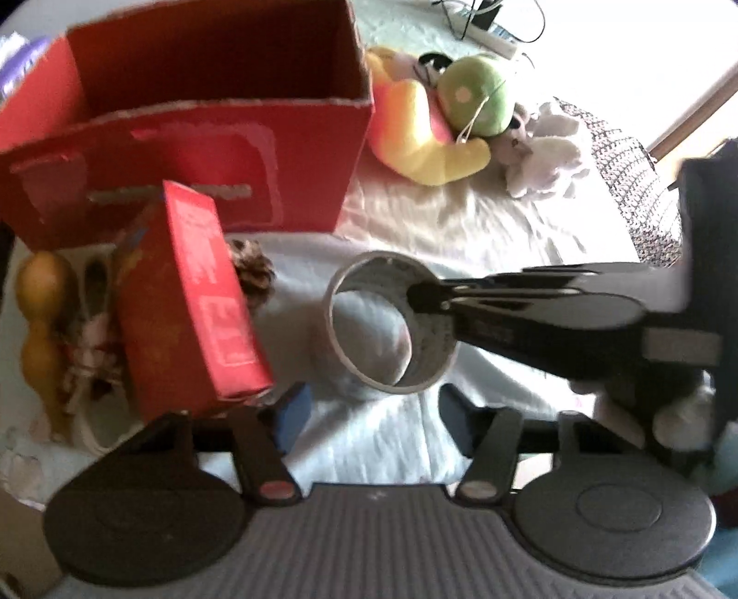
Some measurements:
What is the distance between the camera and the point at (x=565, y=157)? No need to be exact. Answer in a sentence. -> The point at (x=565, y=157) is at a depth of 28 cm.
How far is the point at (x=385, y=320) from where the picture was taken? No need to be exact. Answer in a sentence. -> The estimated depth of the point at (x=385, y=320) from the camera is 25 cm.
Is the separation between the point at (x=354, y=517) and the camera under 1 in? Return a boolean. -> false
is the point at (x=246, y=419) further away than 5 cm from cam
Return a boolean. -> true
